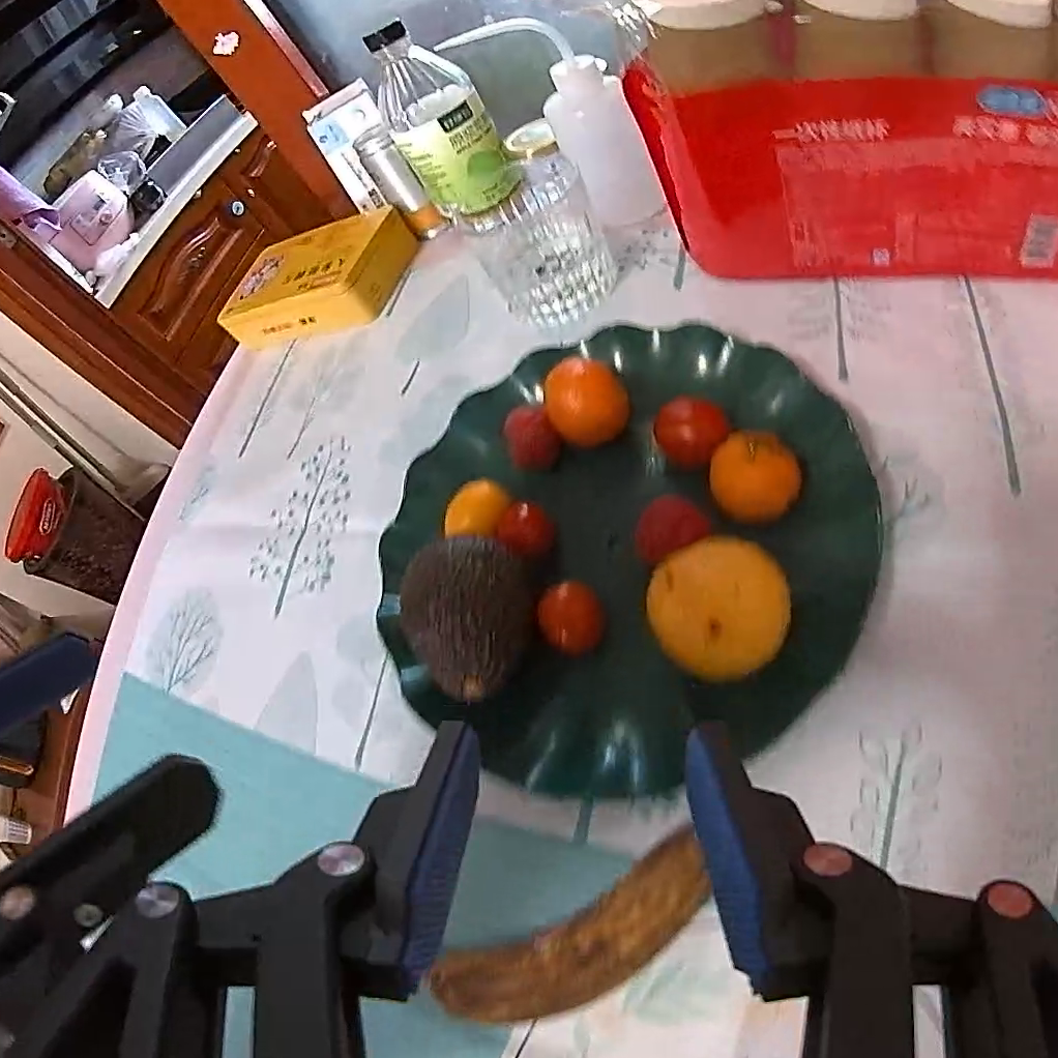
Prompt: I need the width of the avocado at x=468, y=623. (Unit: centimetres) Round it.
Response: 6 centimetres

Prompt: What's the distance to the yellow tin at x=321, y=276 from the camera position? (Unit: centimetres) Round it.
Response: 44 centimetres

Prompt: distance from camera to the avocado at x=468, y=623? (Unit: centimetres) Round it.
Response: 25 centimetres

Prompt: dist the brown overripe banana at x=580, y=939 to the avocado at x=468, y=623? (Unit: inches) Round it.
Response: 5 inches

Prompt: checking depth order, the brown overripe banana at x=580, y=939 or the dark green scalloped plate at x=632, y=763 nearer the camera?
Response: The brown overripe banana

